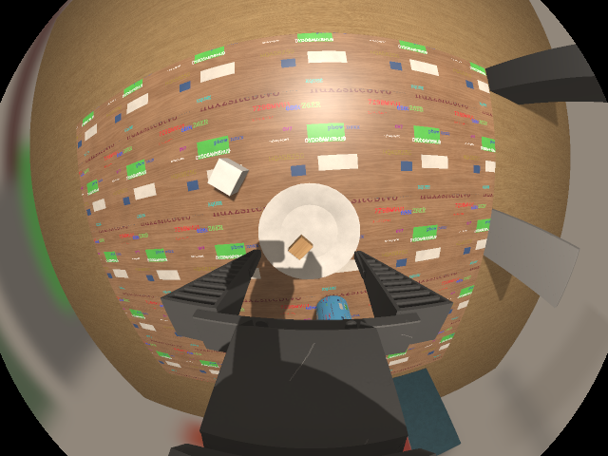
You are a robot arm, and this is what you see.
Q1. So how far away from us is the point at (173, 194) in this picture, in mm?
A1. Depth: 363 millimeters.

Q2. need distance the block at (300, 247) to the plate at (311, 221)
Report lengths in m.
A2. Estimated: 0.052 meters.

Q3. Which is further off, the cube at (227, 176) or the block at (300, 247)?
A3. The block lies farther out.

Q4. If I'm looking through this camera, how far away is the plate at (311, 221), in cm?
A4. Close to 38.2 centimeters.

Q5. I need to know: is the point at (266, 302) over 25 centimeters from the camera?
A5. Yes

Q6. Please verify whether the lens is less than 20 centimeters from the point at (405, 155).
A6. No

